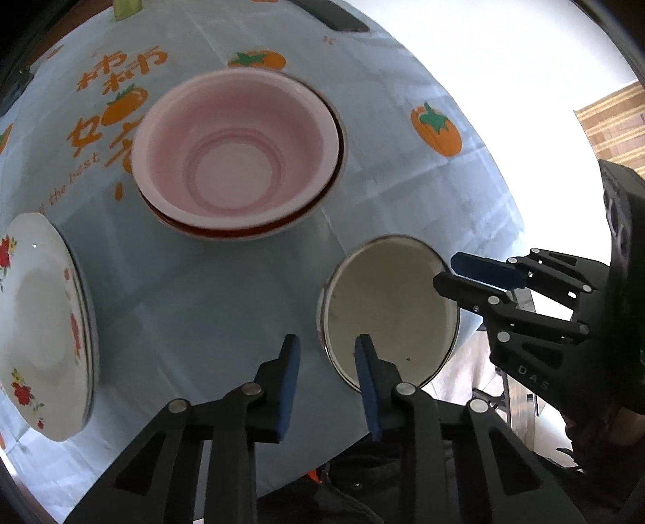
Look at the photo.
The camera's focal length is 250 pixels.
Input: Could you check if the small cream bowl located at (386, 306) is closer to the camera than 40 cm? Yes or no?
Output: Yes.
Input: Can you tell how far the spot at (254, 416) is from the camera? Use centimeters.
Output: The depth is 6.6 cm.
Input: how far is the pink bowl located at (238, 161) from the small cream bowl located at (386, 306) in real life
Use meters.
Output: Roughly 0.159 m in a straight line.
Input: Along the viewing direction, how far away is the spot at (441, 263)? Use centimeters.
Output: The depth is 16.2 cm.
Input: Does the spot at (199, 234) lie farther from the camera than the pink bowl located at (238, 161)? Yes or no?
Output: No.
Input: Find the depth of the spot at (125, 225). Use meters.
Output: Close to 0.141 m.
